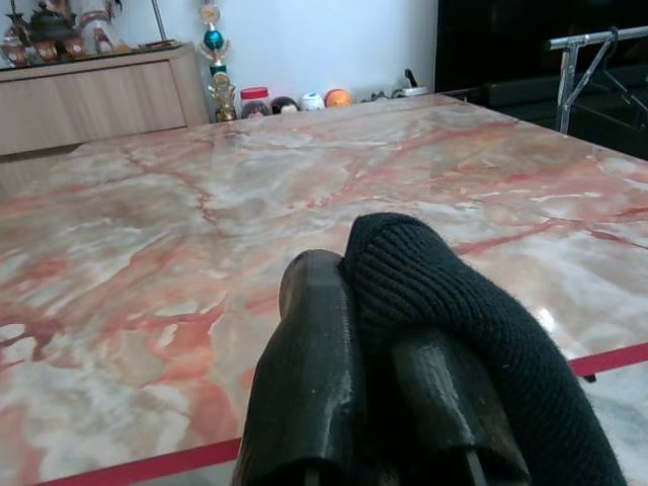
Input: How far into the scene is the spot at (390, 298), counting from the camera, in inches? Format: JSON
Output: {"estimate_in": 2.6}
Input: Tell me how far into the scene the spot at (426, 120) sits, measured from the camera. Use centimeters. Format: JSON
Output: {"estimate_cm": 81.3}
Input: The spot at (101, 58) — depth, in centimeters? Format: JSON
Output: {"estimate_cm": 91.6}
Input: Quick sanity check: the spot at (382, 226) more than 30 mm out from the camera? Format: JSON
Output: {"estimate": true}
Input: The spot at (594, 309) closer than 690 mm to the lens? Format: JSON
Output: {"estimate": true}
